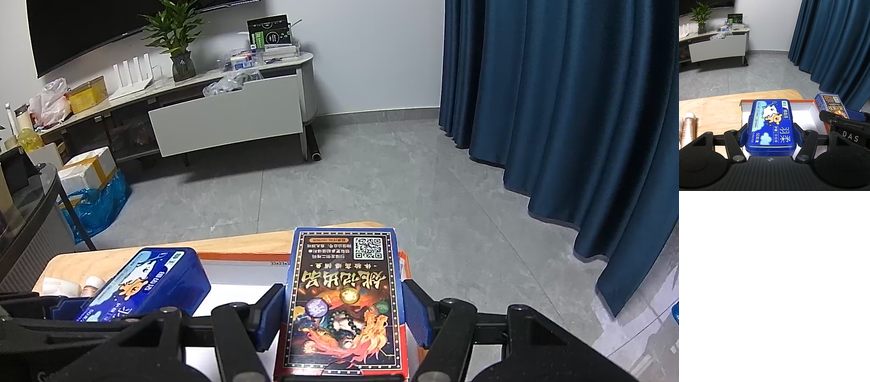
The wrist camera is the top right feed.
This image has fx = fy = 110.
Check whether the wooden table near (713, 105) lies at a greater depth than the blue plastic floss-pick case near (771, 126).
Yes

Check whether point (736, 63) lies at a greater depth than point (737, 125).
Yes

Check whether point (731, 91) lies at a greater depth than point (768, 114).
Yes

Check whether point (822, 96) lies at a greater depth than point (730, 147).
Yes

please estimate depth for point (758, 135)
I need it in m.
0.118

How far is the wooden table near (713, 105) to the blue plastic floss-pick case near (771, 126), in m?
0.265

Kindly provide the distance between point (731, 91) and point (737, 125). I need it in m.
0.732

